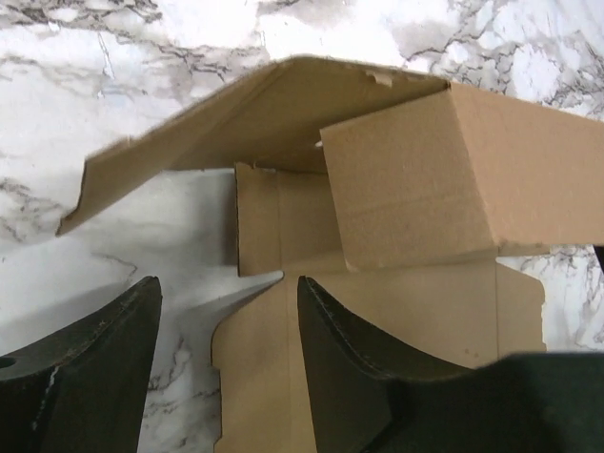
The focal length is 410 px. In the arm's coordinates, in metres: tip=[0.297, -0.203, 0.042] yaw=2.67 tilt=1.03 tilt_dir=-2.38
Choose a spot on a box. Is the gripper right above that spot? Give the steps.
Box: at (413, 175)
Going straight down, the gripper lands at: (197, 282)
Gap right in the image ~ 0.030 m
Gap up in the image ~ 0.033 m
Image right, in the arm's axes = (cos(yaw), sin(yaw)) = (cos(2.67), sin(2.67)) = (-0.891, 0.454)
Image up, in the arm's axes = (-sin(yaw), cos(yaw)) = (-0.454, -0.891)
Move = gap right * image right + gap up * image up = 0.030 * (-0.891, 0.454) + 0.033 * (-0.454, -0.891) = (-0.042, -0.016) m
Goal = tip + move = (0.297, -0.203) + (-0.042, -0.016) = (0.255, -0.219) m
Distance to move = sqrt((-0.042)**2 + (-0.016)**2) = 0.045 m
Lined up (within 0.02 m)? 0.045 >= 0.02, so no
